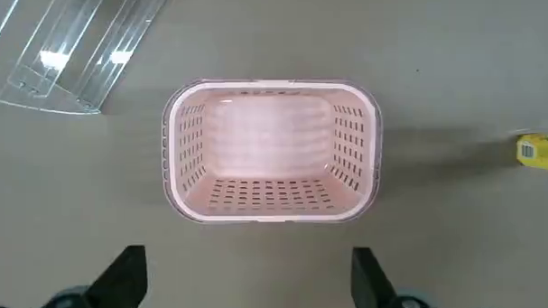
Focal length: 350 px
Input: Going 60 centimetres along the direction the fingers point: short of the basket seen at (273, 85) still? Answer in JSON.
Output: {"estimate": false}
Input: Am I supposed to move up or down in my camera frame to point at the basket? Answer in JSON.
Output: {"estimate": "up"}
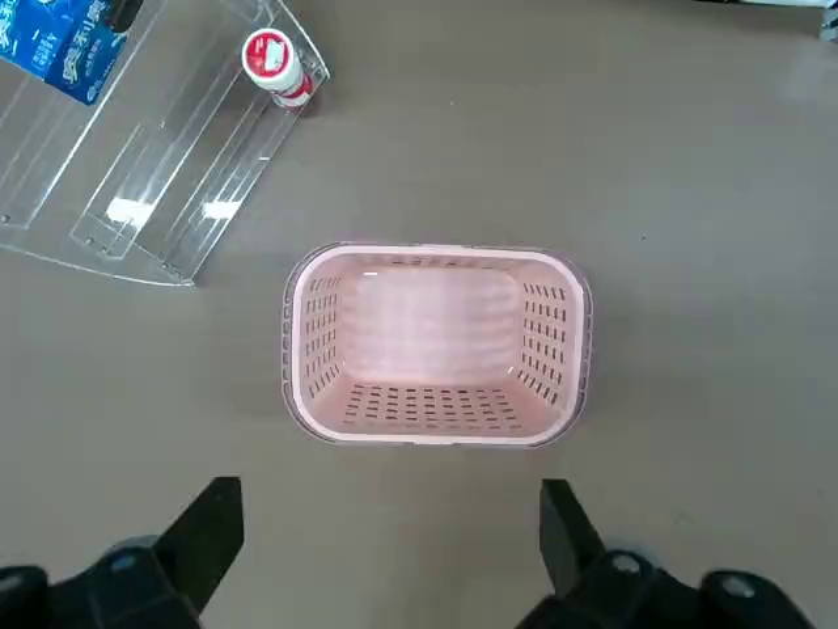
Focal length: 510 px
Input: Going 30 centimetres along the direction the fingers point: short of the pink basket seen at (440, 409) still? Answer in JSON.
Output: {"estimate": true}
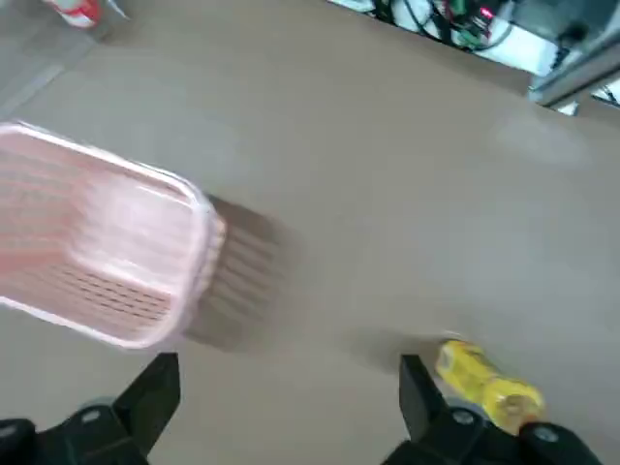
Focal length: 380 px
Input: Going 10 centimetres along the direction the fingers point: short of the drink seen at (484, 383) still? Answer in JSON.
Output: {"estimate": true}
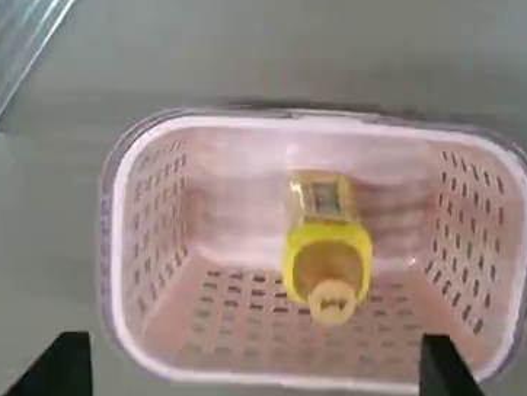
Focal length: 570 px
Input: Going 10 centimetres along the direction the fingers point: short of the pink basket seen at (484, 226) still? Answer in JSON.
Output: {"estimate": true}
